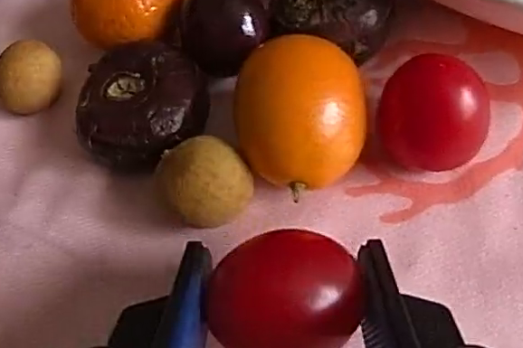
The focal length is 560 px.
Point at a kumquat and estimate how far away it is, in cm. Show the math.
Location: (301, 110)
Endpoints: (300, 33), (300, 186)
Size in the image = 186 - 33 = 153 px
Real size ~ 3.9 cm
Depth = focal length * real size / size in the image = 560 * 3.9 / 153 = 14.3 cm
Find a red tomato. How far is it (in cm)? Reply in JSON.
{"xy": [284, 298], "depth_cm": 10.0}
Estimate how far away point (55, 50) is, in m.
0.19
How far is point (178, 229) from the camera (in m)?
0.15
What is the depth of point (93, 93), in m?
0.16
